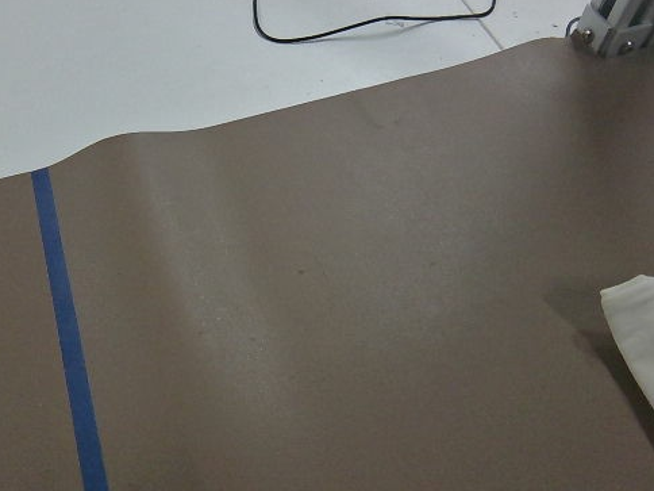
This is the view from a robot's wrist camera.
**Question:** please estimate depth for point (357, 169)
I need it in cm. Number only.
**Answer:** 37.2

**Question:** Is point (231, 12) or is point (180, 428) the farther one from the camera?
**Answer:** point (231, 12)

**Question:** Camera distance of point (345, 43)? I need it in cm. Number only.
**Answer:** 59.4

**Question:** From the camera, how far is point (430, 58)? I need it in cm. Number only.
**Answer:** 58.8

